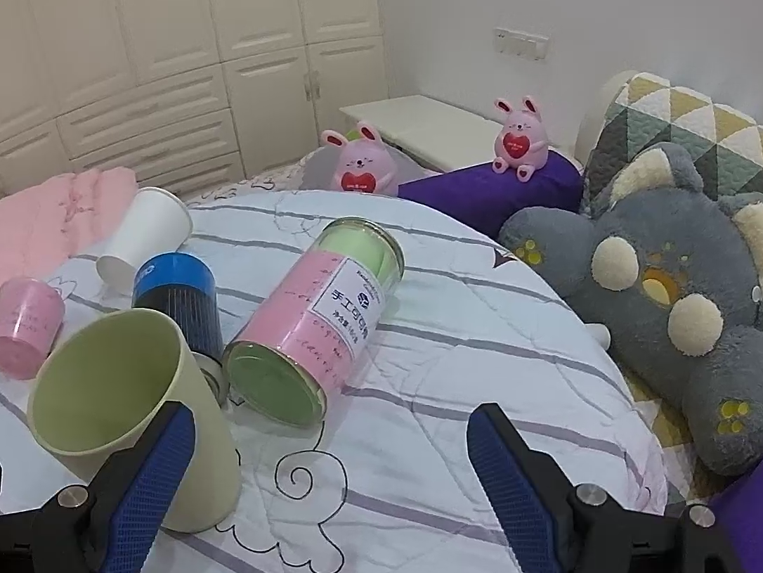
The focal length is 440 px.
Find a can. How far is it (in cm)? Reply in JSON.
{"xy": [295, 353], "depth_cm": 21.1}
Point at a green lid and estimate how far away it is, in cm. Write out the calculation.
Location: (272, 384)
Edge pixels: (226, 357), (324, 414)
Span in the image = √((324 − 226)² + (414 − 357)²) = 113 px
Real span ≈ 6.2 cm
Depth = focal length × real span ÷ span in the image = 440 × 6.2 ÷ 113 = 24.1 cm
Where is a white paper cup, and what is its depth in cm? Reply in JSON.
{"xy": [154, 226], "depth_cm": 36.7}
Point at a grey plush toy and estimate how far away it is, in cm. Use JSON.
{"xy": [681, 273], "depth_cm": 49.4}
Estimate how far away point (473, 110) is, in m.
1.44
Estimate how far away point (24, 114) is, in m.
1.43
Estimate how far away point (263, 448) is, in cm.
23.6
